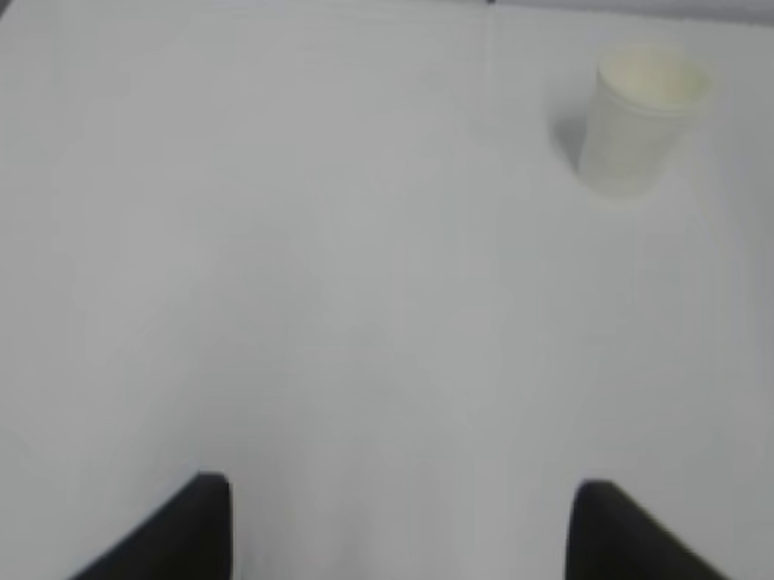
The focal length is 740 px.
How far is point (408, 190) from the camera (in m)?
0.51
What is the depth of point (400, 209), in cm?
49.9
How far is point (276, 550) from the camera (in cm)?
34.8
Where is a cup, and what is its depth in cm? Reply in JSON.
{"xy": [652, 91], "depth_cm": 49.4}
